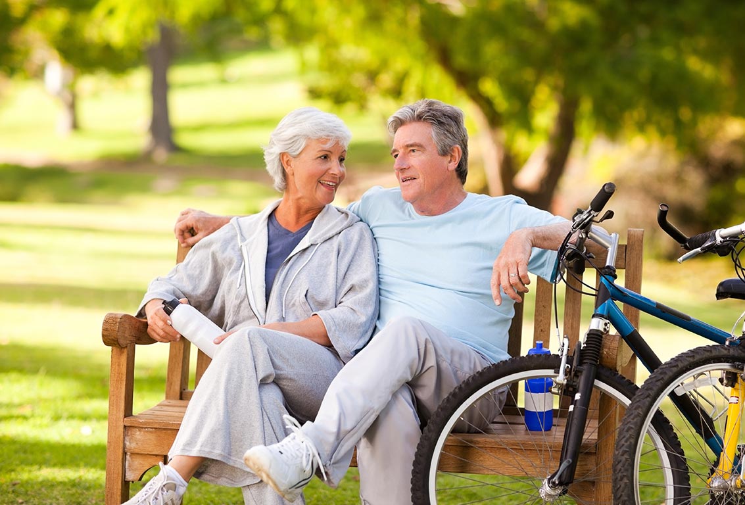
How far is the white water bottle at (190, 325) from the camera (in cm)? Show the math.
Opposite edges: (163, 303), (217, 345)
Real span ~ 25.6 cm
Span in pixels = sqrt((217 - 163)**2 + (345 - 303)**2) = 68 px
Focal length ~ 1970 px
Distance from the camera = focal length * real span / span in pixels = 1970 * 25.6 / 68 = 741.6 cm
